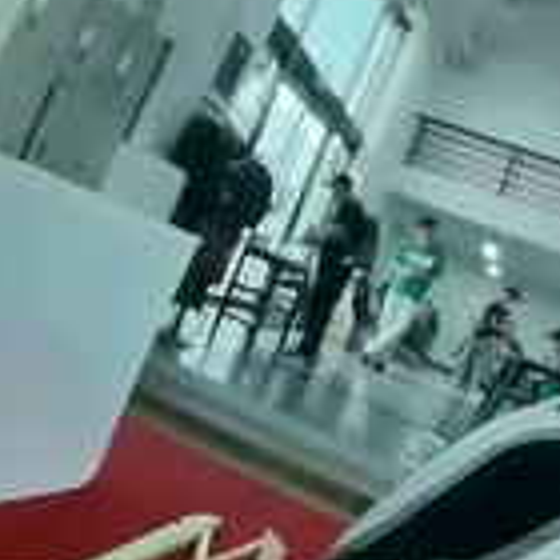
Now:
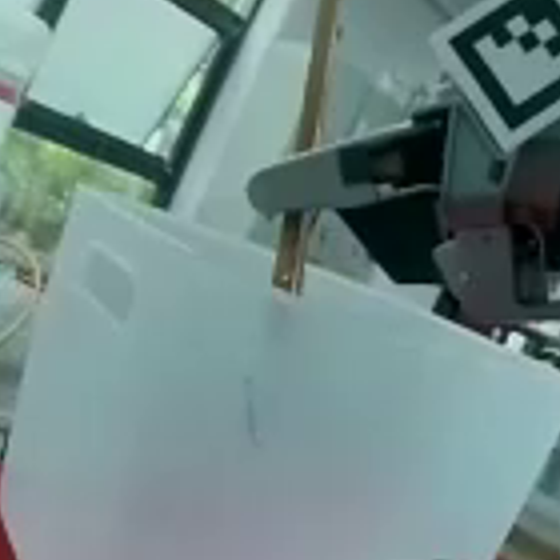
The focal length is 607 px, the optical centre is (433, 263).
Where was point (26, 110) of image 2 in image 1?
out of view
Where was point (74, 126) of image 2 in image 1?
out of view
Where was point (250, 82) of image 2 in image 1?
out of view
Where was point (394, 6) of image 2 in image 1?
out of view
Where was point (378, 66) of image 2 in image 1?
out of view
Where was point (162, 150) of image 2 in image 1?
out of view
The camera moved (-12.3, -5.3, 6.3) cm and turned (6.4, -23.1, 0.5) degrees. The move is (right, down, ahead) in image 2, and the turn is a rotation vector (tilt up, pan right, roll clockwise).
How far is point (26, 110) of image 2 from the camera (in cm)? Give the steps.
In image 1: out of view, so can't triangulate
Depth by eye ≈ 244.9 cm
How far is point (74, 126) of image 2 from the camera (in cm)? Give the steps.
In image 1: out of view, so can't triangulate
Depth by eye ≈ 265.3 cm
